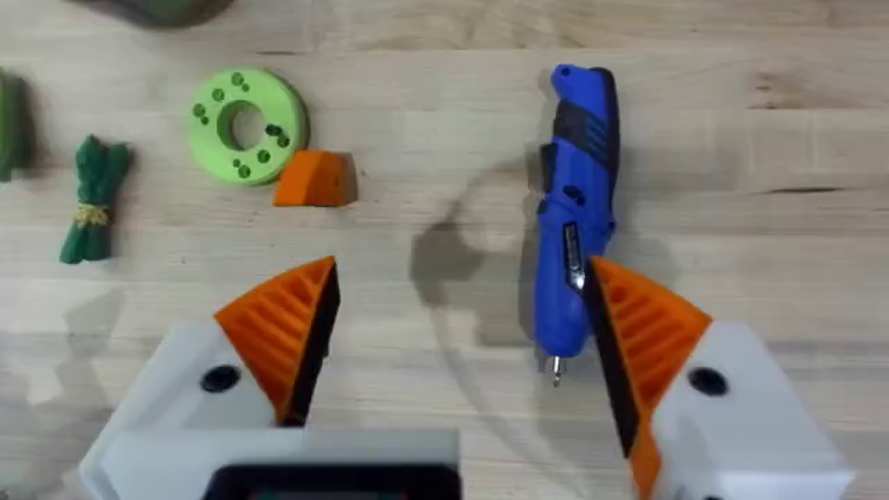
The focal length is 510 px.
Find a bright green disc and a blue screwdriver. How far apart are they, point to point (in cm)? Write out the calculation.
Bright green disc: at (239, 88), depth ≈ 37.9 cm
Blue screwdriver: at (581, 153), depth ≈ 34.5 cm
Offset in the image plane ≈ 25.2 cm
Depth offset = 37.9 − 34.5 = 3.4 cm
Straight-line distance = √(offset in the image plane² + depth offset²) = √(25.2² + 3.4²) = 25.4 cm
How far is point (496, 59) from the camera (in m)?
0.382
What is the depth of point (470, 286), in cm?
39.5
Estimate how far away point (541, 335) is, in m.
0.356
